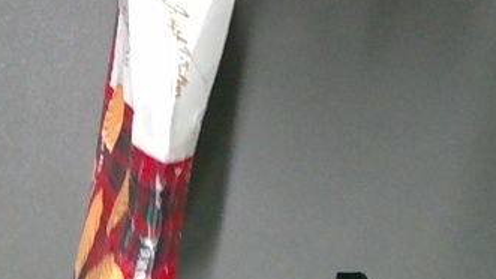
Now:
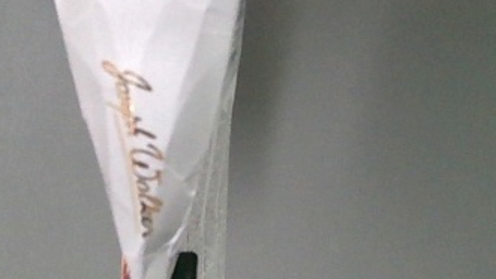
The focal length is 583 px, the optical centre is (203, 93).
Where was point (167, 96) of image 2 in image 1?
moved
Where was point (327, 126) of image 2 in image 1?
[461, 200]
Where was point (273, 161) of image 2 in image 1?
[381, 244]
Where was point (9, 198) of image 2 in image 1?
[17, 276]
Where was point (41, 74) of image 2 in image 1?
[65, 110]
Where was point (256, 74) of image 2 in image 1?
[366, 123]
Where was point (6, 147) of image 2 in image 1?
[15, 208]
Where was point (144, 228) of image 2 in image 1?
moved
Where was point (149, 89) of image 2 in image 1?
moved
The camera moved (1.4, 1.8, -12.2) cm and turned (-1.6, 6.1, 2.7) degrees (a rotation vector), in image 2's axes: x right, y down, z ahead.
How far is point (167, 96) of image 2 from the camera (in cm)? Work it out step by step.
In image 1: it moved, so can't triangulate
Estimated depth ≈ 11.6 cm
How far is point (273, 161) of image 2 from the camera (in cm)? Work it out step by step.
In image 1: (381, 244)
Lens distortion: small
With the camera's turn undone = (381, 244) rotated by (1.6, -6.1, -2.7) degrees = (320, 216)
Disparity in y = 216 − 161 = 55 px
Pixels from centre = 216 − 93 = 123 px
Depth = (focal length × move down − pixels from centre × move ahead) / disparity = (583 × 1.8 − 123 × (-12.2)) / 55 = (1049.4 − (-1500.6)) / 55 = 2550 / 55 = 46.4 cm
